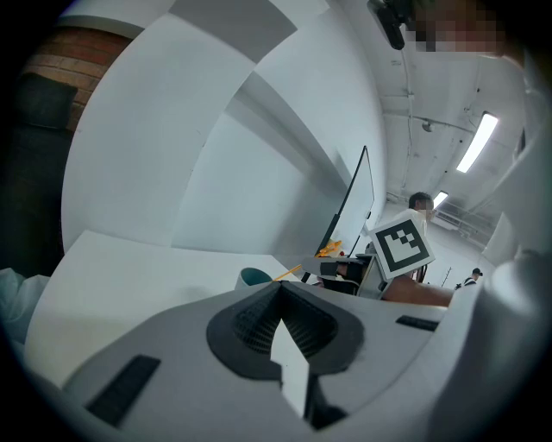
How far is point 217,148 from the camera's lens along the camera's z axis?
1.674 feet

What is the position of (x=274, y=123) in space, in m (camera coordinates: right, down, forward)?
(-0.016, -0.534, 0.633)

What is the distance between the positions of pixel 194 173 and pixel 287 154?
1.797 ft

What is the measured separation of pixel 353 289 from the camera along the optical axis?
0.171m

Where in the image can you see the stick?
[291, 271]

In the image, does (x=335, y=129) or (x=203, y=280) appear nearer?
(x=203, y=280)

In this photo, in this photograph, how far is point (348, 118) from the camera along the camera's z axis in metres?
0.820

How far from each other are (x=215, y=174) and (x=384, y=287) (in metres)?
0.661

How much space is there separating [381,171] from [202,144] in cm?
299.0

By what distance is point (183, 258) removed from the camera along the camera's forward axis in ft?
1.137

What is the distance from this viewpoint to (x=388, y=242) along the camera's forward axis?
0.406ft

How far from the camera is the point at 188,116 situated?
270 mm

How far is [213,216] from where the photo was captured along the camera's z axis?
61.5cm

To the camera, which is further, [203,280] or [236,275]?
[236,275]

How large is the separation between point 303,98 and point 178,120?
0.577m

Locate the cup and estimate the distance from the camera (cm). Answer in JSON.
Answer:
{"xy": [254, 276], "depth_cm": 29.0}

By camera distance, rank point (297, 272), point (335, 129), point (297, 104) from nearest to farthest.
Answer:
point (297, 104)
point (335, 129)
point (297, 272)

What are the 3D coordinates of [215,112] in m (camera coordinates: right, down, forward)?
(-0.190, -0.327, 0.310)

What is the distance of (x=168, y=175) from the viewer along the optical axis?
29.9cm
